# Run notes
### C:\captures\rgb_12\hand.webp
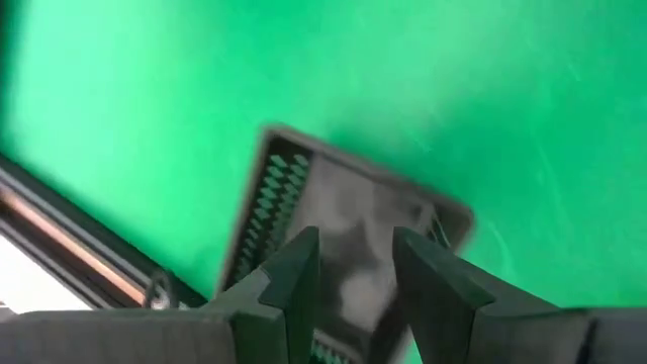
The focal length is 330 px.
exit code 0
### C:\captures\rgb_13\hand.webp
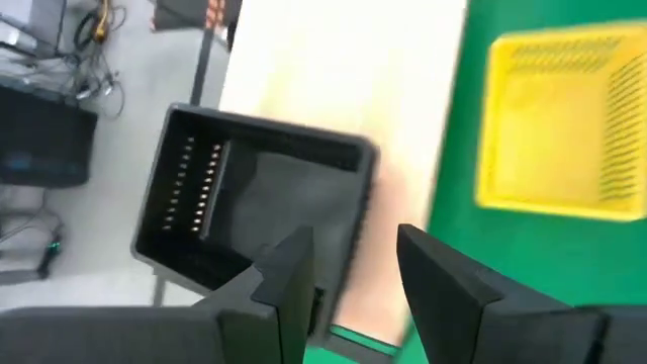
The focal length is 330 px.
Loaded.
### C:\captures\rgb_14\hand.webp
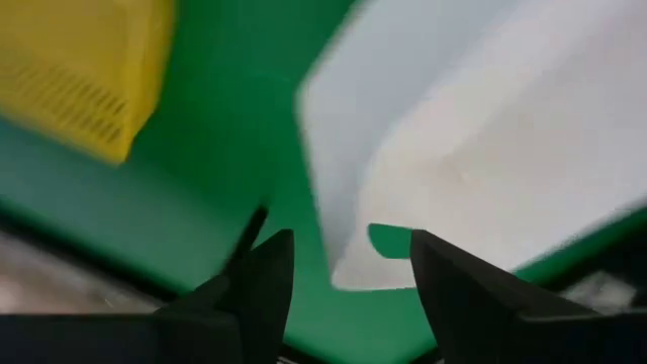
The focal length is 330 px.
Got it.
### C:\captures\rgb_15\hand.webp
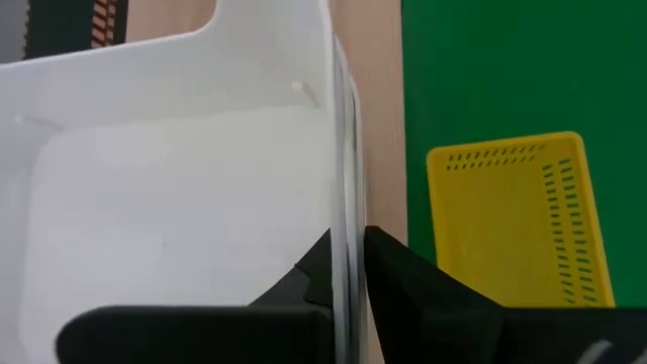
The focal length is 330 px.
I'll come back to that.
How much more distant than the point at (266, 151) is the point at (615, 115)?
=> ~0.141 m
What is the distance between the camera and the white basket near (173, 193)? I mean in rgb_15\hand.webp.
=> ~0.151 m
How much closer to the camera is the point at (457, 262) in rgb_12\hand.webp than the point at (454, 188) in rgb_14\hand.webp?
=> 0.165 m
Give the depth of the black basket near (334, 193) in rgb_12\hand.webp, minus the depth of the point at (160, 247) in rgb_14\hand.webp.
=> -0.161 m
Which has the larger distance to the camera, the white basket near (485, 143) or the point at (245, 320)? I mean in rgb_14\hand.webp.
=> the white basket near (485, 143)
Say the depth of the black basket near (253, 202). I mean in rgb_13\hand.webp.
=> ~0.283 m
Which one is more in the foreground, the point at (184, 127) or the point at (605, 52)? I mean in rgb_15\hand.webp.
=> the point at (184, 127)
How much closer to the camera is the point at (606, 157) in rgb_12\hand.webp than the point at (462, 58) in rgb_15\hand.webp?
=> 0.157 m
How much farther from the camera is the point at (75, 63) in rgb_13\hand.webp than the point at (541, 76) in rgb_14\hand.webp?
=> 1.974 m
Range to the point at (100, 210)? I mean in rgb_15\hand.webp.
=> ~0.153 m
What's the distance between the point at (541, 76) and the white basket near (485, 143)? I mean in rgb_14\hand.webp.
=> ~0.052 m
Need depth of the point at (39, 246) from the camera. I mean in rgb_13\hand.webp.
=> ~2.136 m
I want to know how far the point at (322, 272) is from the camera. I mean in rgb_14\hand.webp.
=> ~0.350 m
